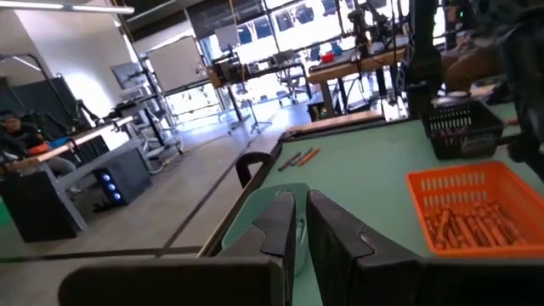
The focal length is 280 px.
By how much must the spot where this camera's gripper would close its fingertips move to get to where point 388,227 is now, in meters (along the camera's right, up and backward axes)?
(0.149, -0.081, -0.273)

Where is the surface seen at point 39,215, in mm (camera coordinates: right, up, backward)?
(-2342, -597, -2711)

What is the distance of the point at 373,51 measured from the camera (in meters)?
2.132

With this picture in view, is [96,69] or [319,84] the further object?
[96,69]

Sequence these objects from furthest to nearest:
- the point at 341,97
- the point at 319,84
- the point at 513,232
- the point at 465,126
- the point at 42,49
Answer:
the point at 42,49 → the point at 341,97 → the point at 319,84 → the point at 465,126 → the point at 513,232

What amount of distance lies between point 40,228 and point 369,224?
3.514m

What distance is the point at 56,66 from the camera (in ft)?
11.595

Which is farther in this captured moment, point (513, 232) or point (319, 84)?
point (319, 84)

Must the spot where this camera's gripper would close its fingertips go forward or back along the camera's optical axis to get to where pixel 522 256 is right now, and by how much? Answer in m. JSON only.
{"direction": "forward", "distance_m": 0.124}

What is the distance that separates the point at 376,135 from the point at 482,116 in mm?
213

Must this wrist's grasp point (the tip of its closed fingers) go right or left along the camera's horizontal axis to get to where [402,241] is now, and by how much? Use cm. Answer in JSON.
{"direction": "right", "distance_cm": 15.4}

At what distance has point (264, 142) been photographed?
3401mm

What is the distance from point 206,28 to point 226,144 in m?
1.784

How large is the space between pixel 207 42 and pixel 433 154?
13.876 feet

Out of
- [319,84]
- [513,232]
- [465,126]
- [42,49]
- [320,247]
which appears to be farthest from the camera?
[42,49]

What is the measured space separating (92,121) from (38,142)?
934mm

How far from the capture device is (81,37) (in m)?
3.876

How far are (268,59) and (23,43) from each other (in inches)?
120.57

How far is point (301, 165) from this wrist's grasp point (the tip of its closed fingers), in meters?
0.536

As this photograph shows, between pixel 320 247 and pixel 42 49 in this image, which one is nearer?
pixel 320 247

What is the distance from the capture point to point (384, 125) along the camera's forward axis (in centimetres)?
70.4

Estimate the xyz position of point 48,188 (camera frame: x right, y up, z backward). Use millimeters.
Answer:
(-2146, -311, -2587)

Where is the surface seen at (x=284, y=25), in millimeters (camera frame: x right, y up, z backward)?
(134, 1789, -3782)

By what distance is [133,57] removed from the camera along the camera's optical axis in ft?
15.227

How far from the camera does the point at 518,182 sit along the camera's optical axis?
0.987ft

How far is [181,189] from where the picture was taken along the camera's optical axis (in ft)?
9.726

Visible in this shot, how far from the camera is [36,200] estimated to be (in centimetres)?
265.2
